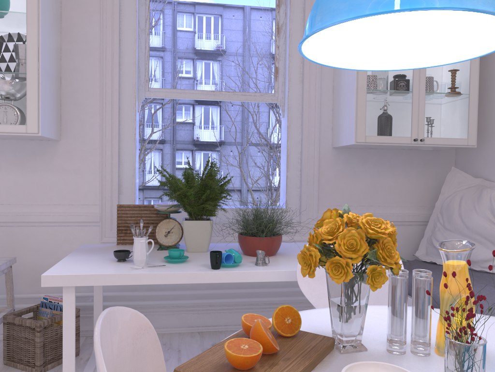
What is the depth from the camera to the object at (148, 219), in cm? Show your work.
Opposite edges: (116, 216), (167, 216)
Actual size across the view ~ 30.1 cm
Size in pixels = 167 - 116 = 51 px
Focal length ~ 430 px
Depth = focal length * actual size / size in pixels = 430 * 30.1 / 51 = 253.8 cm
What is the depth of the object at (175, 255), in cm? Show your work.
Opposite edges: (163, 257), (188, 257)
Actual size across the view ~ 12.0 cm
Size in pixels = 188 - 163 = 25 px
Depth = focal length * actual size / size in pixels = 430 * 12.0 / 25 = 206.4 cm
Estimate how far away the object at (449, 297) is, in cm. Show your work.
Opposite edges: (447, 240), (443, 356)
Actual size across the view ~ 28.3 cm
Size in pixels = sqrt((447 - 443)**2 + (356 - 240)**2) = 116 px
Depth = focal length * actual size / size in pixels = 430 * 28.3 / 116 = 104.9 cm
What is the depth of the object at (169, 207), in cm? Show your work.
Opposite edges: (154, 207), (180, 207)
Actual size across the view ~ 15.2 cm
Size in pixels = 180 - 154 = 26 px
Depth = focal length * actual size / size in pixels = 430 * 15.2 / 26 = 251.4 cm
